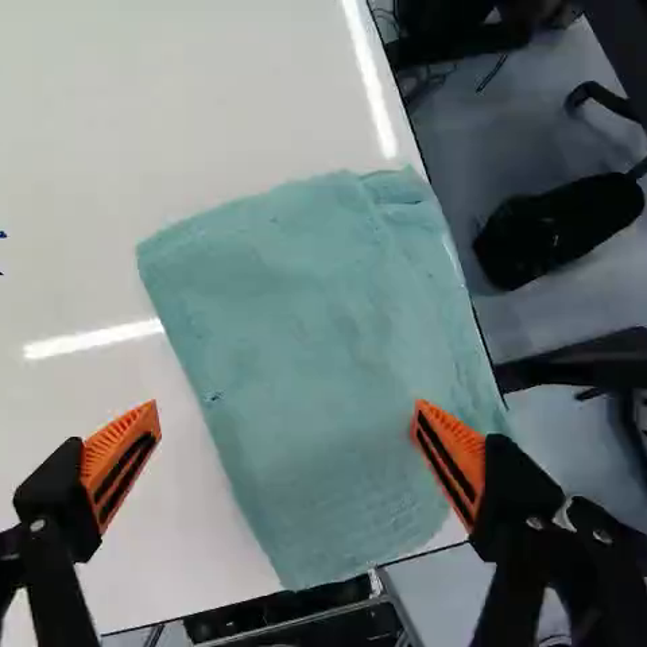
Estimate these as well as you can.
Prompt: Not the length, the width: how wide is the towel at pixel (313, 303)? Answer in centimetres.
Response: 19.5 centimetres

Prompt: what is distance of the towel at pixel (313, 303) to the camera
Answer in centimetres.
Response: 21.1 centimetres

